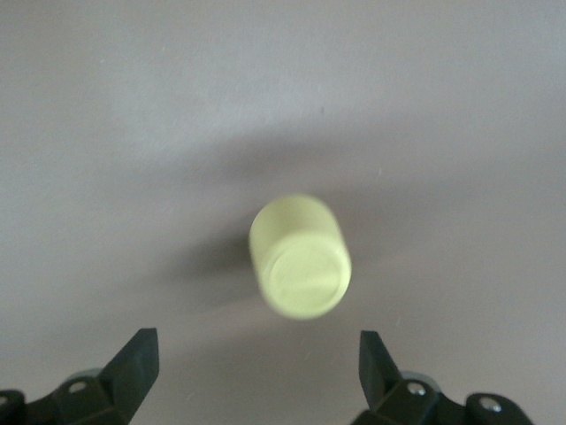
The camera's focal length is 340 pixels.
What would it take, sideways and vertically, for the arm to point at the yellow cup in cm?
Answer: Right: 2.1 cm, up: 2.6 cm.
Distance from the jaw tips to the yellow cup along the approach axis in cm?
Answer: 4.6 cm.
